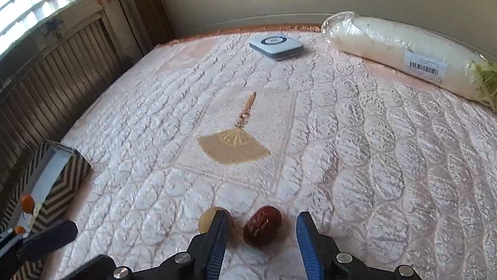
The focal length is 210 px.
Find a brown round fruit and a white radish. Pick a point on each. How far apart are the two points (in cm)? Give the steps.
Brown round fruit: pixel (261, 228), depth ≈ 12.5 cm
White radish: pixel (406, 48), depth ≈ 18.3 cm
Difference in the image plane ≈ 25.6 cm
Depth difference = 18.3 − 12.5 = 5.8 cm
Distance = √(difference in the image plane² + depth difference²) = √(25.6² + 5.8²) = 26.2 cm
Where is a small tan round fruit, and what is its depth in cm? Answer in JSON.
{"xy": [202, 223], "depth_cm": 13.5}
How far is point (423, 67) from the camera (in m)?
0.183
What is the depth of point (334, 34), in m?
0.248
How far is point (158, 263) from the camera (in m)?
0.133
